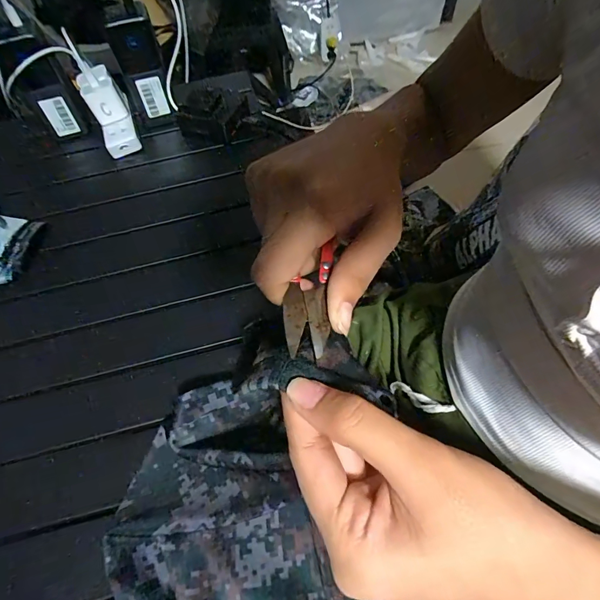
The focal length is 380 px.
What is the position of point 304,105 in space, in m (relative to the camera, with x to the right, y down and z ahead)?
(0.011, -0.632, 1.230)

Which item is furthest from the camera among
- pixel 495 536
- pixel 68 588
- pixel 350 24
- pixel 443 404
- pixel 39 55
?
pixel 350 24

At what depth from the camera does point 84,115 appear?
51.8cm

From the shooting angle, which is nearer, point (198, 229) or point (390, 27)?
point (198, 229)

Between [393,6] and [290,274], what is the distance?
62.92 inches

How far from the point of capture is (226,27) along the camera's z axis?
3.548 ft

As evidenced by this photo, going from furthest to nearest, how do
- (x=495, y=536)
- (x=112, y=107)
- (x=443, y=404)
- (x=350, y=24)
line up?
(x=350, y=24) → (x=112, y=107) → (x=443, y=404) → (x=495, y=536)

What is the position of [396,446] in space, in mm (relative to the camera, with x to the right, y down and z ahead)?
(32, 49, 126)

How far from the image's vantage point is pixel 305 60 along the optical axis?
1.40 meters

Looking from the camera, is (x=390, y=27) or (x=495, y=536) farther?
(x=390, y=27)

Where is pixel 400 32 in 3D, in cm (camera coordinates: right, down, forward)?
(37.4, -100.4, 144.4)

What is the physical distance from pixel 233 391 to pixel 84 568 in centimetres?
16.6

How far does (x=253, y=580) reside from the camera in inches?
10.16

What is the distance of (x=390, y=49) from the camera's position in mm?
1428

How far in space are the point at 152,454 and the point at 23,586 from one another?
0.399ft

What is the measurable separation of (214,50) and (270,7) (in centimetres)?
21.7

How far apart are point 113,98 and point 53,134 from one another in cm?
10.9

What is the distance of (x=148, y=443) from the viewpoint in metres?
0.31

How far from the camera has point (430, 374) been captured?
0.37 metres

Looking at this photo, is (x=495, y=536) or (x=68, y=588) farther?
(x=68, y=588)

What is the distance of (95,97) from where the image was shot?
1.544 feet

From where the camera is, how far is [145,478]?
0.956ft

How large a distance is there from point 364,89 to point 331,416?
137.3cm
